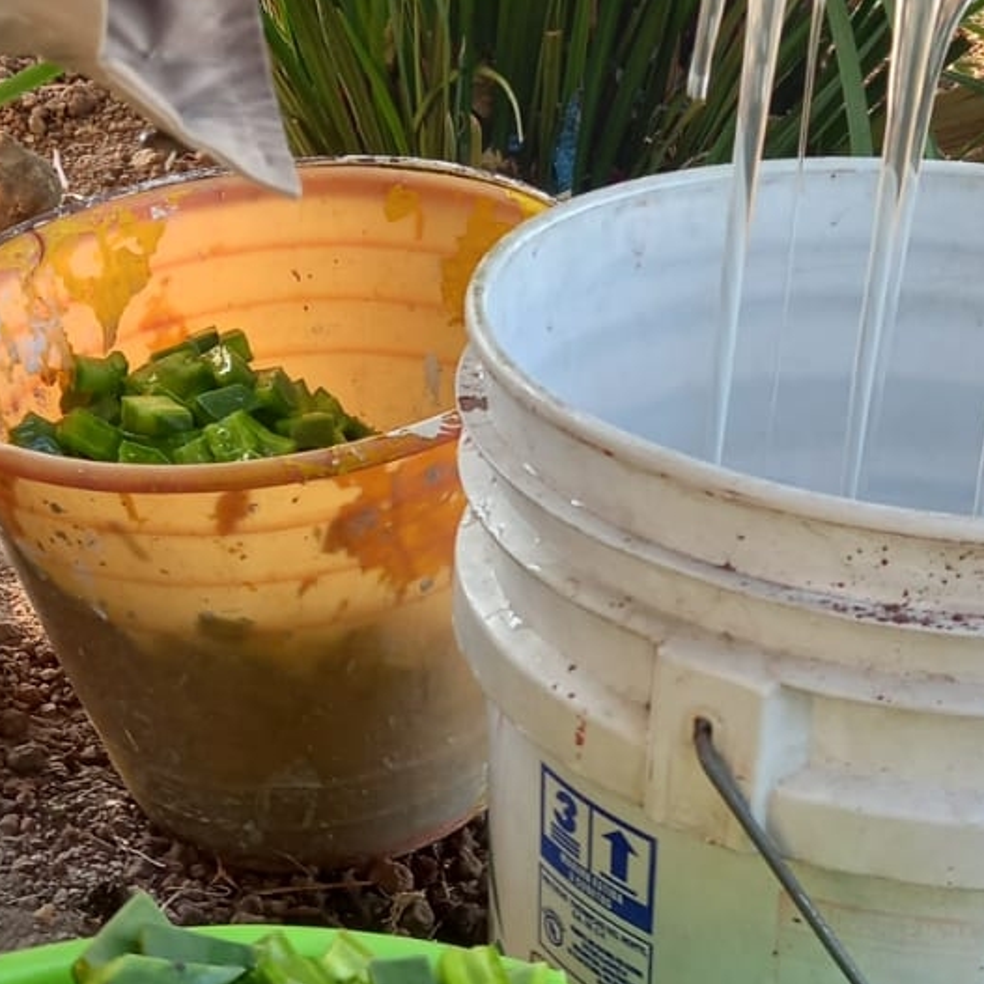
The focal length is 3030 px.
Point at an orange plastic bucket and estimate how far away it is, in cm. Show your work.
Pixel: (254, 557)
Edge pixels: (174, 180), (322, 859)
Apparent span = sqrt((322 - 174)**2 + (859 - 180)**2) = 695 px
True span ~ 27.9 cm
Distance from the camera = focal length * true span / apparent span = 3030 * 27.9 / 695 = 121.6 cm
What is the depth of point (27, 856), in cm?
126.7
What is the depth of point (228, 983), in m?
0.873
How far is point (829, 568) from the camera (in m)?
0.883
